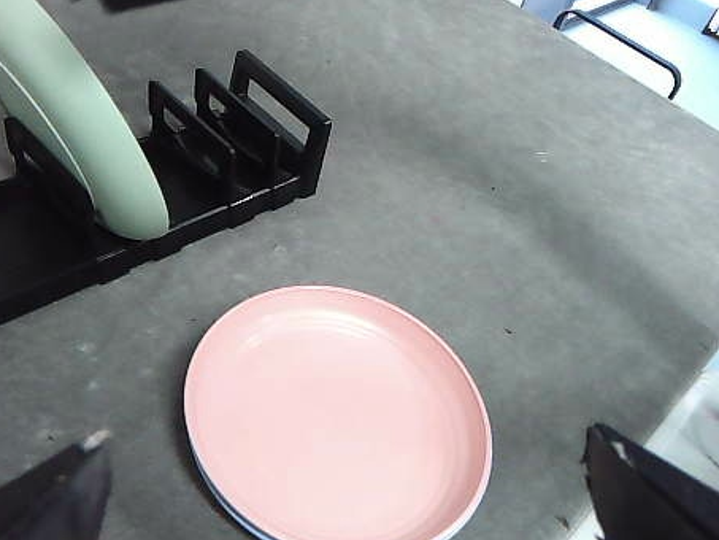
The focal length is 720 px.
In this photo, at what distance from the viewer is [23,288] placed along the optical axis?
481mm

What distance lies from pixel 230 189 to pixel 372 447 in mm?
235

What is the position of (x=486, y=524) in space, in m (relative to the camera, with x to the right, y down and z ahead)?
(0.082, 0.165, 0.465)

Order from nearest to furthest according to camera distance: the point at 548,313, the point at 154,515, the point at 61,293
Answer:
the point at 154,515 → the point at 61,293 → the point at 548,313

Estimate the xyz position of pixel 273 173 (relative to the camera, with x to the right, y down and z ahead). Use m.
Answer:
(-0.072, -0.081, 0.607)

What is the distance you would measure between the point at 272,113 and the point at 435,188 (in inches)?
7.01

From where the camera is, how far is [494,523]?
46.7 centimetres

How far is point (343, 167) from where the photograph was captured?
69.4 centimetres

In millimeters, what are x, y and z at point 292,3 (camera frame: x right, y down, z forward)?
(-83, -333, 905)

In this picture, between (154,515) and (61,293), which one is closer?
(154,515)

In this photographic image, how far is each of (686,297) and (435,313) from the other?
0.261 meters

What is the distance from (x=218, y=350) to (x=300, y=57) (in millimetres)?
455

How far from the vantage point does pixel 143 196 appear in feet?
1.466

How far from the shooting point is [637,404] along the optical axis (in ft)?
1.870

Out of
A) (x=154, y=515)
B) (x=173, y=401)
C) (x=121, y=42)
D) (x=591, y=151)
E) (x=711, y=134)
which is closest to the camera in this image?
(x=154, y=515)

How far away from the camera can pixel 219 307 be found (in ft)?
1.768

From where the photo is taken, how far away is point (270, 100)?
0.731m

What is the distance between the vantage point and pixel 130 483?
0.427m

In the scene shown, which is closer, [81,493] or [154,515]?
[81,493]

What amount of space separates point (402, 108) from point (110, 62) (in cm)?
30.7

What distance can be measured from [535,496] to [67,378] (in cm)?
32.0

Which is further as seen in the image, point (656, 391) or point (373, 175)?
point (373, 175)

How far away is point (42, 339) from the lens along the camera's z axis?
48.1cm
